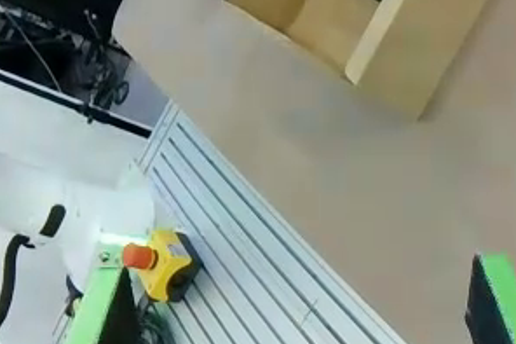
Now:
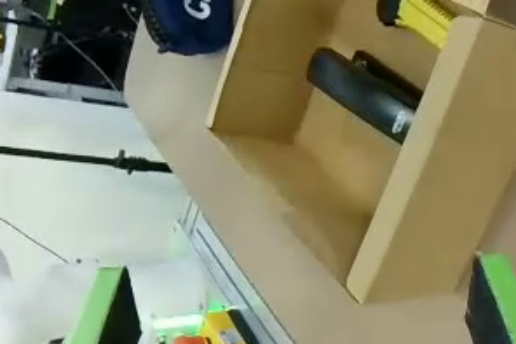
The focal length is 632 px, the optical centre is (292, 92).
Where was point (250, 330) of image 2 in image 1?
[195, 250]
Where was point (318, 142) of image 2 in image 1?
[310, 29]
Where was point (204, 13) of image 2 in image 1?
out of view
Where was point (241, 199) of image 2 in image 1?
[225, 89]
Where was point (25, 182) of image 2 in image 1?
out of view
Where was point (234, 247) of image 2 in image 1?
[212, 130]
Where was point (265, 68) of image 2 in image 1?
out of view
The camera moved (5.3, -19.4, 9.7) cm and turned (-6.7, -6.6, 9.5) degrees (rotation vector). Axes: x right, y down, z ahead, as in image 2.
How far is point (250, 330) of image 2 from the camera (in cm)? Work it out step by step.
Match in image 1: (195, 250)
Lens distortion: too large to triangulate
Estimated depth ≈ 83.9 cm
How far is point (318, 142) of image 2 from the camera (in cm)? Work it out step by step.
Match in image 1: (310, 29)
Lens distortion: small
Corrected for the turn = (310, 29) rotated by (6.7, 6.6, -9.5) degrees = (367, -56)
Disparity in y = -56 - 142 = -198 px
Pixels from centre = -56 - 92 = -148 px
Depth = (focal length × move down - pixels from centre × move ahead) / disparity = (632 × (-19.4) - (-148) × 9.7) / (-198) = (-12260.8 - (-1435.6)) / (-198) = -10825.2 / (-198) = 54.7 cm
